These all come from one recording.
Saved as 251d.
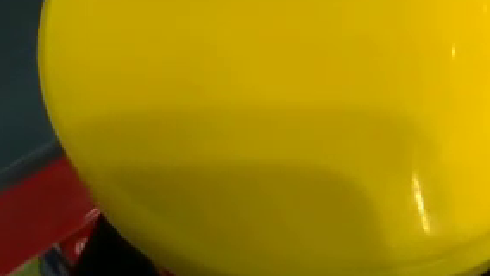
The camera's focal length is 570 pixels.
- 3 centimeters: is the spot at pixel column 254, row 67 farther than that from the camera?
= Yes
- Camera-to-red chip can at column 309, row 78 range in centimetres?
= 6.3
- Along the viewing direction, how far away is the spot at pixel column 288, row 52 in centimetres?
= 6.4
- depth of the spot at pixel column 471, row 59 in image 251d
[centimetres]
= 6.5
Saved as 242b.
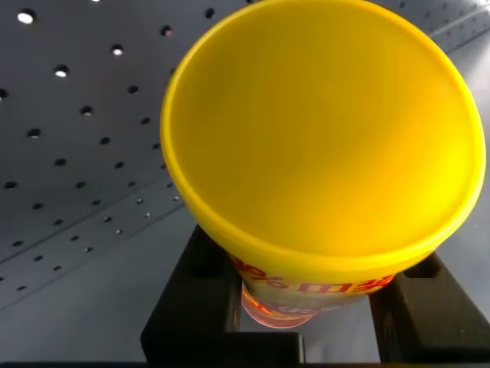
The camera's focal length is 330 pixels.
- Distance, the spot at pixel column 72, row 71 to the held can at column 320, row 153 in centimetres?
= 15.2
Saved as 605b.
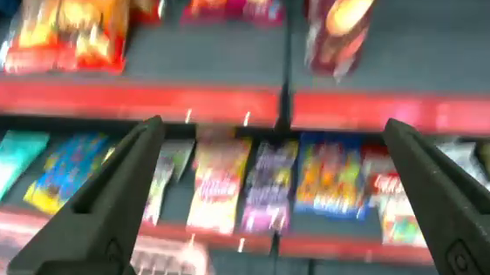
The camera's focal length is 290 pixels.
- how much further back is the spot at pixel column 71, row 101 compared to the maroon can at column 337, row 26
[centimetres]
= 9.2
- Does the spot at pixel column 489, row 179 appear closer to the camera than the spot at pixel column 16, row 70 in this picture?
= No
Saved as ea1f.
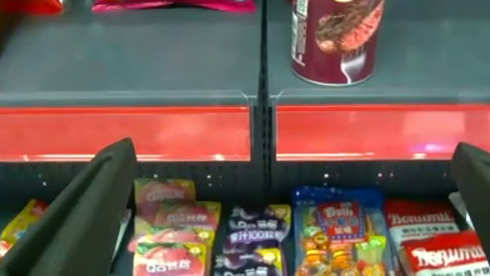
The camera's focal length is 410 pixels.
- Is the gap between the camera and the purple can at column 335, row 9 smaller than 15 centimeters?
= No
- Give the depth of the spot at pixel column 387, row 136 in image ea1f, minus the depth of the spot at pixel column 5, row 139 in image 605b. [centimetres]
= -60.9
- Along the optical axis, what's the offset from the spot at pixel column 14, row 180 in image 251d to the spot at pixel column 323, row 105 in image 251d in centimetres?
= -19.9
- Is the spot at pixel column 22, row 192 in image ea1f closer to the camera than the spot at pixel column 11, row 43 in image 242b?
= No
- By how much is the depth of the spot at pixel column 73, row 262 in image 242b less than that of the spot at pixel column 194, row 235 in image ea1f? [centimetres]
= 38.2
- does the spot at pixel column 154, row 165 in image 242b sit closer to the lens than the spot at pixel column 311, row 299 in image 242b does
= No
